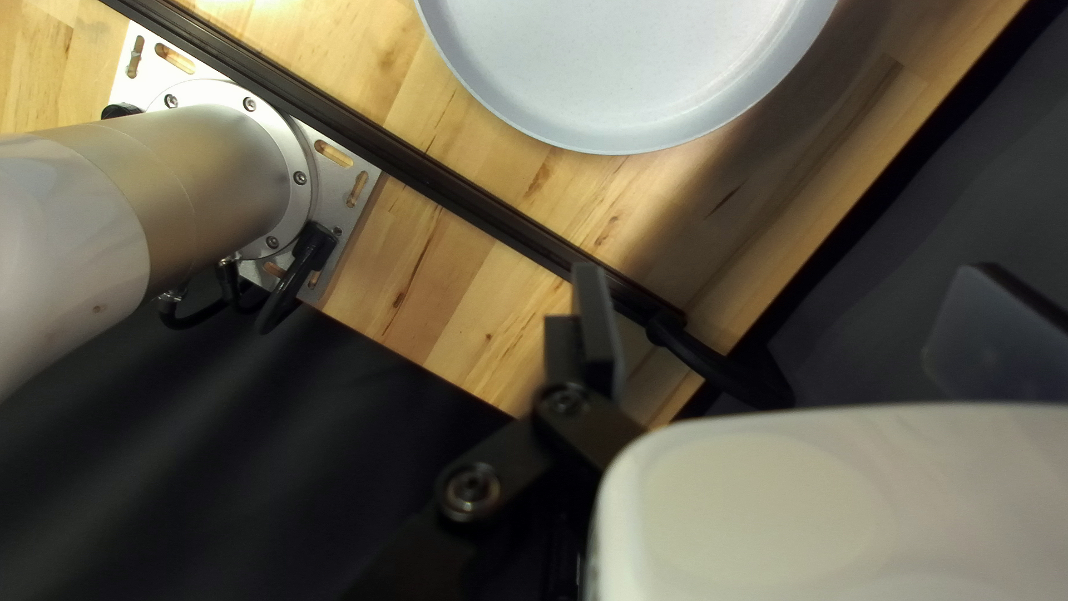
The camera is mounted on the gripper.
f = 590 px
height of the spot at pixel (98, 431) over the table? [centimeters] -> 10.0 cm
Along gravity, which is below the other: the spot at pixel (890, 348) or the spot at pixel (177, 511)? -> The spot at pixel (890, 348)
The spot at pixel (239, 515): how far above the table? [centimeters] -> 11.9 cm
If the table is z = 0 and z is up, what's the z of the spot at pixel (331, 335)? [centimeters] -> 0.0 cm
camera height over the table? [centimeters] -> 40.0 cm
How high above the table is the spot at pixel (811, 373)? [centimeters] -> 2.5 cm
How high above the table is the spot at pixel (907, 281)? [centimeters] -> 2.6 cm
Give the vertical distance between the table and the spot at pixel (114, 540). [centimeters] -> 15.8 cm
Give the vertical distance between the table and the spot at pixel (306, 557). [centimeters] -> 12.9 cm
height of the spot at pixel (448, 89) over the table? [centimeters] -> 0.0 cm
